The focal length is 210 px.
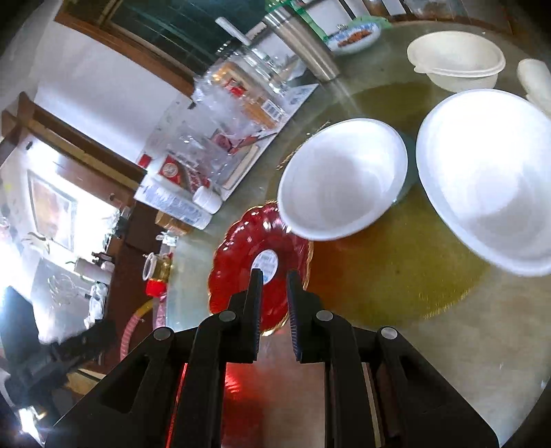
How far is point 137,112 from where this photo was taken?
123.1 cm

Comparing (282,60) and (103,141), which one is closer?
(282,60)

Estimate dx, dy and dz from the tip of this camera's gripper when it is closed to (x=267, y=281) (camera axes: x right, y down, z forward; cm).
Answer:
(-0.7, 2.4, 9.1)

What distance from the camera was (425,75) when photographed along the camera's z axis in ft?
0.624

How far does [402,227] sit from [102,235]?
1.610m

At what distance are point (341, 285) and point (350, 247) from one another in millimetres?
36

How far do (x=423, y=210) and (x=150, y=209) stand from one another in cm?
161.0

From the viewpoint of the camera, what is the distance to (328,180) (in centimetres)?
20.2

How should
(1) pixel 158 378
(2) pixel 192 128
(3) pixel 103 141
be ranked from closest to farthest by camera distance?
(1) pixel 158 378 < (2) pixel 192 128 < (3) pixel 103 141

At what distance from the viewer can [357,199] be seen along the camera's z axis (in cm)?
19.0

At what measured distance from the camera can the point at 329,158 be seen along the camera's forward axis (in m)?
0.200

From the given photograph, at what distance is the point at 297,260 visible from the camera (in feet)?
0.668

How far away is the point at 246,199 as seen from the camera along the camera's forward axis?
1.144 feet

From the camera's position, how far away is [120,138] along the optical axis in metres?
1.346

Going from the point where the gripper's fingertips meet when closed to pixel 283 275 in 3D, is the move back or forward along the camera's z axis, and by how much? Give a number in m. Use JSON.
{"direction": "forward", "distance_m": 0.081}

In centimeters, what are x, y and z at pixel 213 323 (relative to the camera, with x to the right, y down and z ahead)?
(-2.2, 3.8, 7.2)

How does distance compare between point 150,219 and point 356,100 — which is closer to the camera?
point 356,100

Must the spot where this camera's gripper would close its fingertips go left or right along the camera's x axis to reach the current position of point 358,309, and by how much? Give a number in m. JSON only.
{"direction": "right", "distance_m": 0.070}

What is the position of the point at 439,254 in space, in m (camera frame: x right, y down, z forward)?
(0.129, 0.023, 0.127)

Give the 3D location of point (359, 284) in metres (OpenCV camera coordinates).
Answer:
(0.073, 0.051, 0.166)

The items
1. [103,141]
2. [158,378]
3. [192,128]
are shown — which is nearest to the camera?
[158,378]

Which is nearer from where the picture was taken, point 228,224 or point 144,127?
point 228,224

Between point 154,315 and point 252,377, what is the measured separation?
0.441 meters

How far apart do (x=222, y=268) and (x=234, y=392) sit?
170 mm

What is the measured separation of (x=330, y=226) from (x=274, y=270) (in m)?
0.084

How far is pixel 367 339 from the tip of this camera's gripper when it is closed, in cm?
7.1

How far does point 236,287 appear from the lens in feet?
0.816
